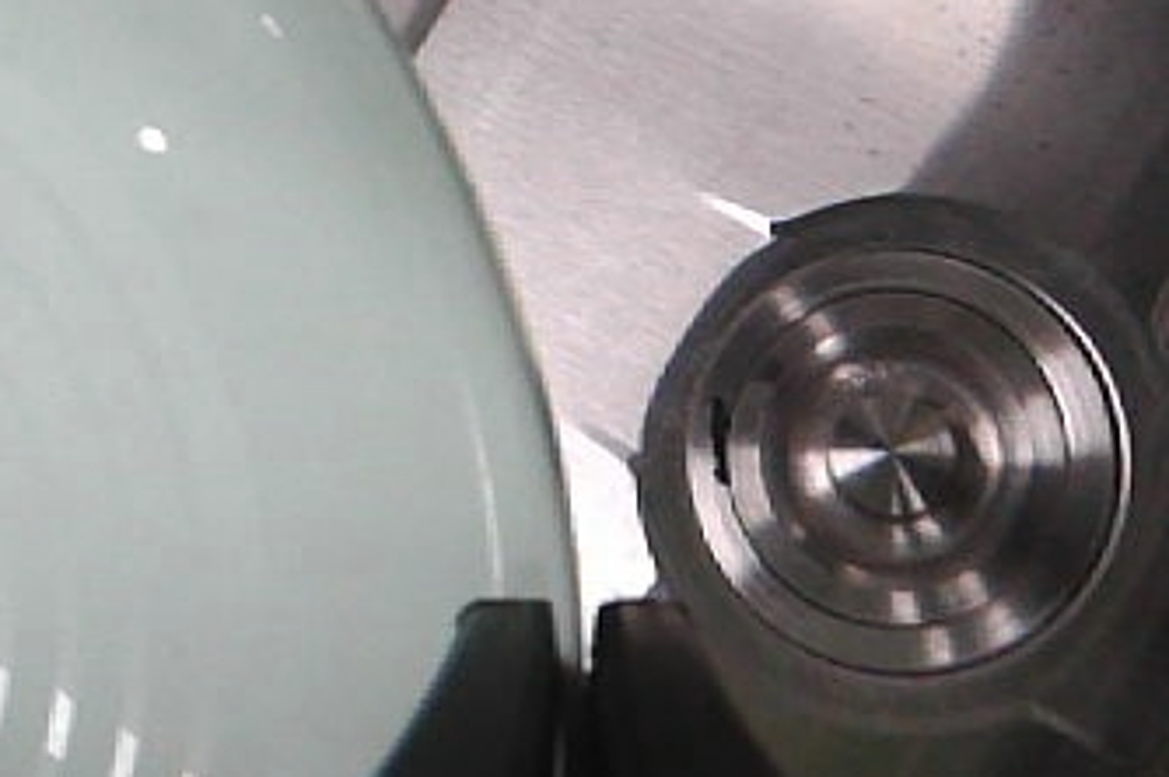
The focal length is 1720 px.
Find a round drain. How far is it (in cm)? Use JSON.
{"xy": [887, 439], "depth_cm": 43.3}
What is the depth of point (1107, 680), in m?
0.40
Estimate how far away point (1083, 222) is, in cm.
42.7
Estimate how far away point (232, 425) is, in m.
0.14
